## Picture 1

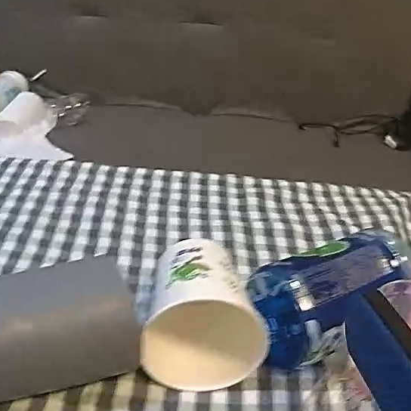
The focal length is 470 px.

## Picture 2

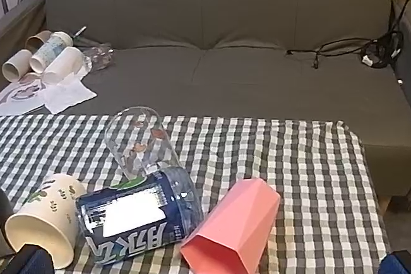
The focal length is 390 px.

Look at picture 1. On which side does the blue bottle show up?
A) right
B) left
A
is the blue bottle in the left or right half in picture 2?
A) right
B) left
B
